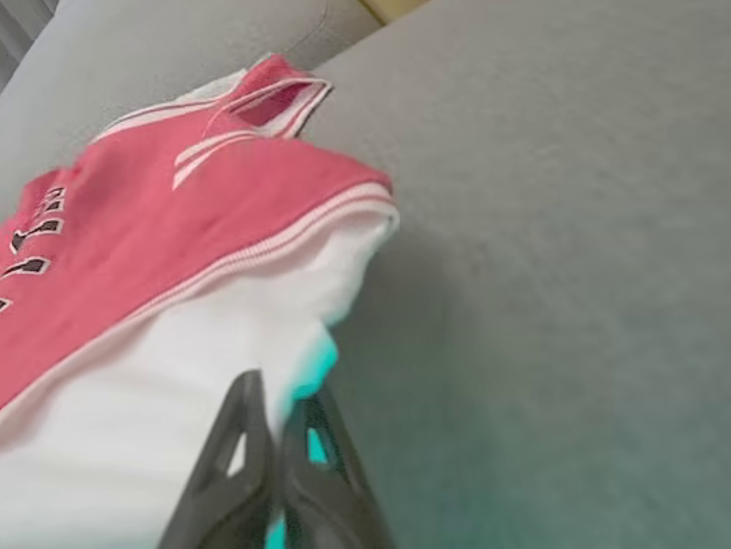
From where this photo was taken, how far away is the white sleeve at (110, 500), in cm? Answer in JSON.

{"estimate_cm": 11.9}

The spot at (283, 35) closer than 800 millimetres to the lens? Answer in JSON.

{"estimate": true}

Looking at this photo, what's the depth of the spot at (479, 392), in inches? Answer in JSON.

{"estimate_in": 6.3}

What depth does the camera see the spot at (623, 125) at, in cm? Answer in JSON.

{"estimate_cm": 21.0}

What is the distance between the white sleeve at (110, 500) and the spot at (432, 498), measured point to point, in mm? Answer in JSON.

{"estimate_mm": 70}

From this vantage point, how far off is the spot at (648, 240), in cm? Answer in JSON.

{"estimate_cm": 17.4}

